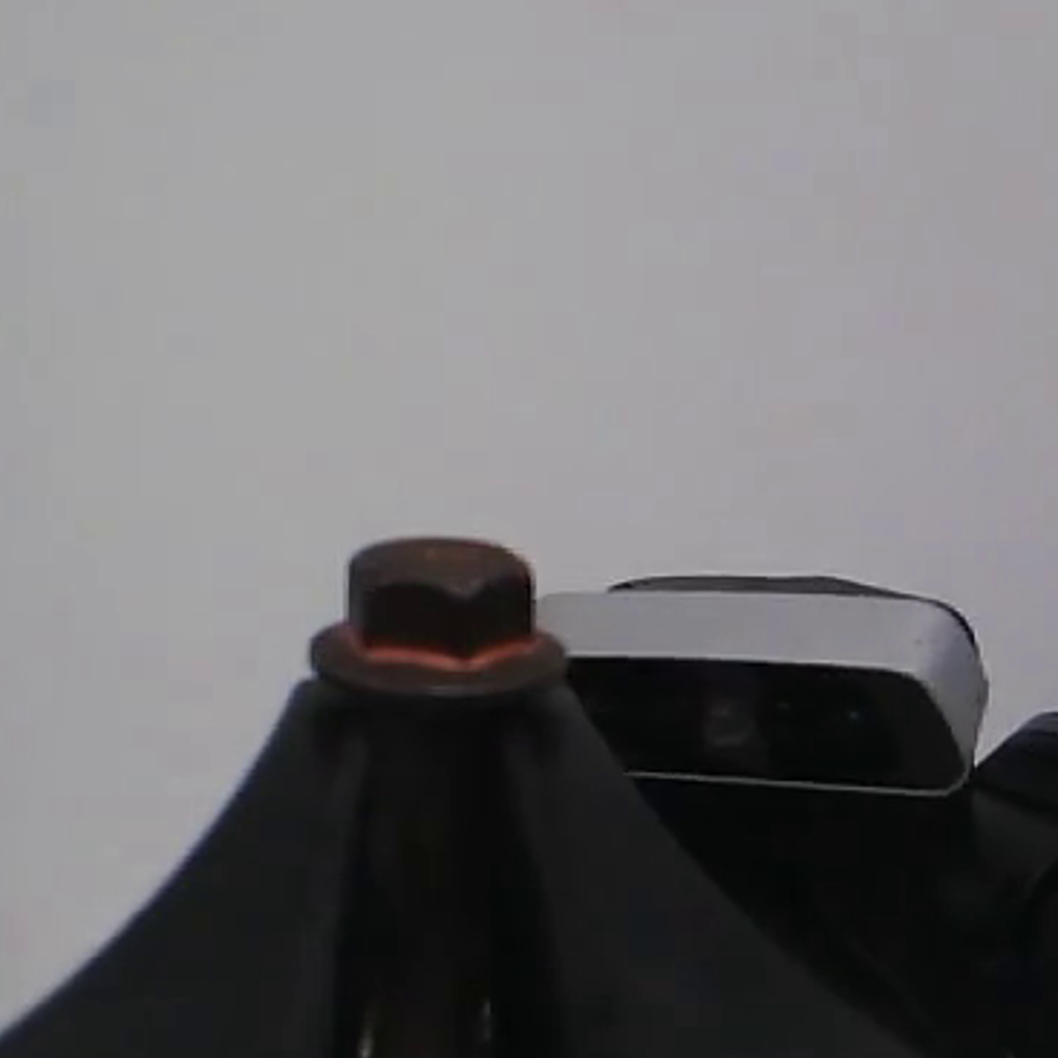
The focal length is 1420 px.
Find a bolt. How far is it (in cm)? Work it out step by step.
Pixel: (442, 606)
Opposite edges: (347, 598), (531, 598)
Size in pixels = 531 - 347 = 184 px
Physical size ≈ 1.4 cm
Distance from the camera = focal length × physical size / size in pixels = 1420 × 1.4 / 184 = 10.8 cm
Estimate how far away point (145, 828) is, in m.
0.74
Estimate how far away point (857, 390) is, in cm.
67.1
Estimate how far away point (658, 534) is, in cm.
69.0
